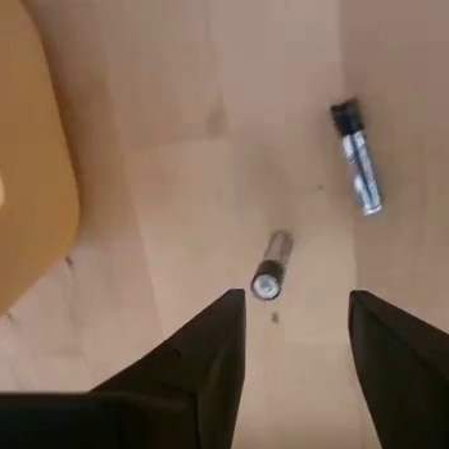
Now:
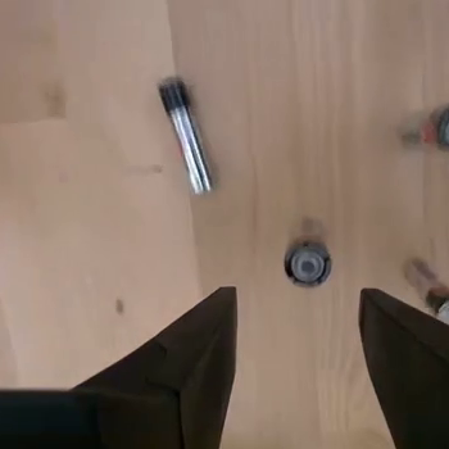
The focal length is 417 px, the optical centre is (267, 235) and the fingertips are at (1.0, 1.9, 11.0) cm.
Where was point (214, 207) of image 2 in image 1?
[380, 226]
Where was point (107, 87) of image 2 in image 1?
[270, 108]
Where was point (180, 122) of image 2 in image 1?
[354, 145]
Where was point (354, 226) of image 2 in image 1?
out of view
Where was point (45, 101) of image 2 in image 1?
[204, 123]
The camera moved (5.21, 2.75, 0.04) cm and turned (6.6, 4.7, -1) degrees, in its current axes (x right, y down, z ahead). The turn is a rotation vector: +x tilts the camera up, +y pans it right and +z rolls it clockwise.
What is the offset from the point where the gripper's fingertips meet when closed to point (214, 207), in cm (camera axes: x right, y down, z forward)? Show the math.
In image 1: (380, 226)
Lens distortion: small
With the camera's turn undone = (380, 226) rotated by (-6.6, -4.7, 1) degrees = (344, 276)
Parallax in x = 344 - 214 = 130 px
Pixels from centre = 344 - 267 = 77 px
Depth = (focal length * move right - pixels from centre * move ahead) / parallax = (417 * 5.21 - 77 * 0.04) / 130 = (2172.57 - 3.08) / 130 = 2169.49 / 130 = 16.7 cm
Right of the camera = (x - centre x) * depth / focal length = (214 - 267) * 16.7 / 417 = -2.1 cm
Down from the camera = (y - centre y) * depth / focal length = (207 - 235) * 16.7 / 417 = -1.1 cm
Offset = (right, down, depth) - fingertips = (-2.1, -1.1, 16.7) - (1.0, 1.9, 11.0) = (-3.1, -3.0, 5.7) cm
Between the fingers? no
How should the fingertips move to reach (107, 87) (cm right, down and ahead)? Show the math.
In image 1: (270, 108)
Lens distortion: small
With the camera's turn undone = (270, 108) rotated by (-6.6, -4.7, 1) degrees = (238, 158)
Parallax in x = 238 - 107 = 131 px
Pixels from centre = 238 - 267 = -29 px
Depth = (focal length * move right - pixels from centre * move ahead) / parallax = (417 * 5.21 - (-29) * 0.04) / 131 = (2172.57 - (-1.16)) / 131 = 2173.73 / 131 = 16.6 cm
Right of the camera = (x - centre x) * depth / focal length = (107 - 267) * 16.6 / 417 = -6.4 cm
Down from the camera = (y - centre y) * depth / focal length = (87 - 235) * 16.6 / 417 = -5.9 cm
Offset = (right, down, depth) - fingertips = (-6.4, -5.9, 16.6) - (1.0, 1.9, 11.0) = (-7.4, -7.8, 5.6) cm
Between the fingers? no
